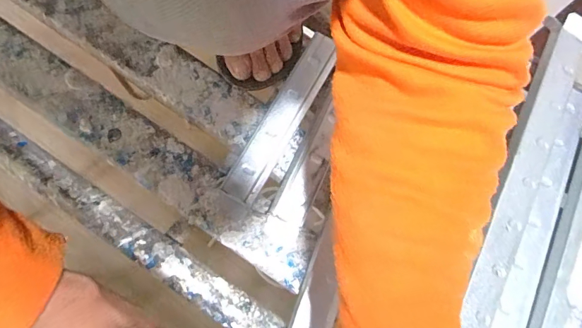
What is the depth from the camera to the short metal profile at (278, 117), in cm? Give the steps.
Edges: (330, 38), (234, 197)
Actual size across the view ~ 21.2 cm
Size in the image = sqrt((330 - 234)**2 + (197 - 38)**2) = 186 px
Focal length ~ 400 px
Distance = focal length * actual size / size in the image = 400 * 21.2 / 186 = 45.6 cm
